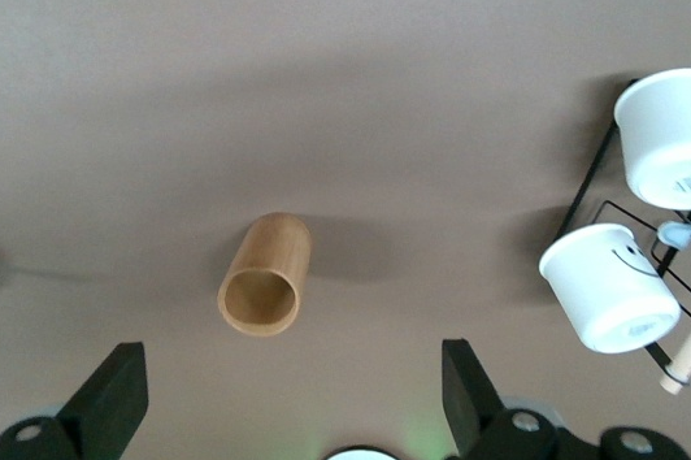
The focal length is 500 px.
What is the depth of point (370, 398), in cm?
67.2
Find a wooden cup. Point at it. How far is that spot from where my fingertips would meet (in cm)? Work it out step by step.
Where the fingertips would meet: pixel (296, 346), depth ~ 16.4 cm
Wooden cup: pixel (261, 291), depth ~ 55.4 cm
Forward = object depth - fingertip depth = 55.4 - 16.4 = 39.0 cm
Right of the fingertips ~ -6.4 cm
Down from the fingertips ~ 8.2 cm
Straight-line distance = sqrt(forward**2 + right**2 + down**2) = sqrt(39.0**2 + (-6.4)**2 + 8.2**2) = 40.4 cm
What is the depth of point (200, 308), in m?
0.647
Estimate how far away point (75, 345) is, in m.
0.682
